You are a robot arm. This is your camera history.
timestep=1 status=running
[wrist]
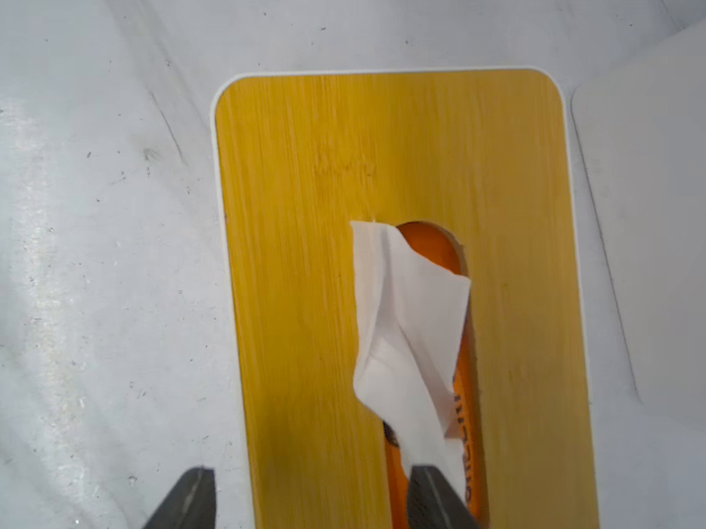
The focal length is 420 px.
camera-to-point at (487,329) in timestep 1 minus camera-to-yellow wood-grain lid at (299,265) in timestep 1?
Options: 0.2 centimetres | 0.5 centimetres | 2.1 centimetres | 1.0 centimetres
2.1 centimetres
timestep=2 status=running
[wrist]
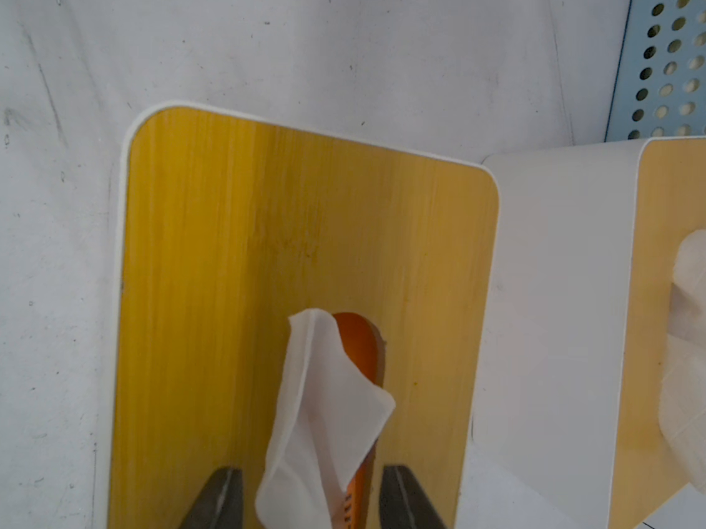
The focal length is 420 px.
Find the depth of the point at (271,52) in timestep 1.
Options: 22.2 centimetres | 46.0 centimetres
22.2 centimetres
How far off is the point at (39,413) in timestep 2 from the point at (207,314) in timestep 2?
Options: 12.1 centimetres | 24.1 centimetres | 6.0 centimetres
12.1 centimetres
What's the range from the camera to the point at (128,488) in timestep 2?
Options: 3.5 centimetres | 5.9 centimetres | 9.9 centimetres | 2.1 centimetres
9.9 centimetres
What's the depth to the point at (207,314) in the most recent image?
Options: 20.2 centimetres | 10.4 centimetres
10.4 centimetres
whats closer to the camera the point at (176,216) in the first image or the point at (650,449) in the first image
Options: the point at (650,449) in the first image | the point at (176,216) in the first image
the point at (176,216) in the first image
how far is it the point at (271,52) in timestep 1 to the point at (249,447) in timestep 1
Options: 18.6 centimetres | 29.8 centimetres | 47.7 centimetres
18.6 centimetres
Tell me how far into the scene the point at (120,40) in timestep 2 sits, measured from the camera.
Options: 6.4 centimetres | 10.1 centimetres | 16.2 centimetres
16.2 centimetres
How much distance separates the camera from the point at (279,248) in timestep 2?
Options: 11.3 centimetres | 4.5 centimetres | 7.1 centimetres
11.3 centimetres
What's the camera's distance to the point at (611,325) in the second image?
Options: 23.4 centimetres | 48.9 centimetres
23.4 centimetres
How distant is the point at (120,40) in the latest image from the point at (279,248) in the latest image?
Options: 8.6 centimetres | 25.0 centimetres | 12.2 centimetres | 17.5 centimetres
12.2 centimetres
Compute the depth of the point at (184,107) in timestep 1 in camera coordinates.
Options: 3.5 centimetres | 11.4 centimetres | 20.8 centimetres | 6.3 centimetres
20.8 centimetres
